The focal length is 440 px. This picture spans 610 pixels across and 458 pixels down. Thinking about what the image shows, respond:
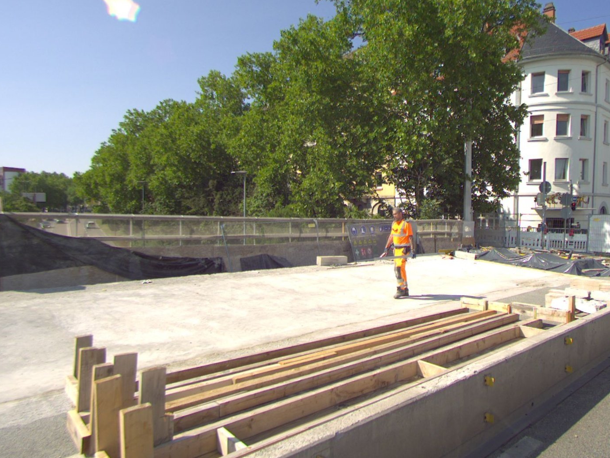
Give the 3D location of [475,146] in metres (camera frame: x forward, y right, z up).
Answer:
(23.92, 9.58, 4.46)

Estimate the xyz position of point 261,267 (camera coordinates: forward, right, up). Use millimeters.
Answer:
(13167, -1281, -1114)

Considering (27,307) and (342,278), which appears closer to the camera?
(27,307)

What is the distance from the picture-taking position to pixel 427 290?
381 inches

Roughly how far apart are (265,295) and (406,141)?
569 inches

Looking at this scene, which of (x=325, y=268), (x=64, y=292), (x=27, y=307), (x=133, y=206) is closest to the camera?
(x=27, y=307)

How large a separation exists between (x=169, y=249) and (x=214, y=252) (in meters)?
1.28

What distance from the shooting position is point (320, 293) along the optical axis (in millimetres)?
8942

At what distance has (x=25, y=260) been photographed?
9.42 metres

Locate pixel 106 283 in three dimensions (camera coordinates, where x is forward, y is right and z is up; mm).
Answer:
(9439, -4122, -1089)

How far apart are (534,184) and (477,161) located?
12.6 m

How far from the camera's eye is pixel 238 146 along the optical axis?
99.1 feet

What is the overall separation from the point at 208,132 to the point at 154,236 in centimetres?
3239

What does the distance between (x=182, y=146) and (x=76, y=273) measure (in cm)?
3184

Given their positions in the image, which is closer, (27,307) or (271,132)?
(27,307)

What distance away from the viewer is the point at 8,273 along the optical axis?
9.29 metres

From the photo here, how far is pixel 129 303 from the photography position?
25.3ft

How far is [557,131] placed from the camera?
109 feet

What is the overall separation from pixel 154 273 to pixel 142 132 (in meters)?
51.6

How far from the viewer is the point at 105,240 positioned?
1043cm

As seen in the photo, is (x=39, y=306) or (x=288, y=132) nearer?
(x=39, y=306)

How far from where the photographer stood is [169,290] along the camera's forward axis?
29.1 ft

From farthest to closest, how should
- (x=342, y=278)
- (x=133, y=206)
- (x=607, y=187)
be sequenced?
1. (x=133, y=206)
2. (x=607, y=187)
3. (x=342, y=278)
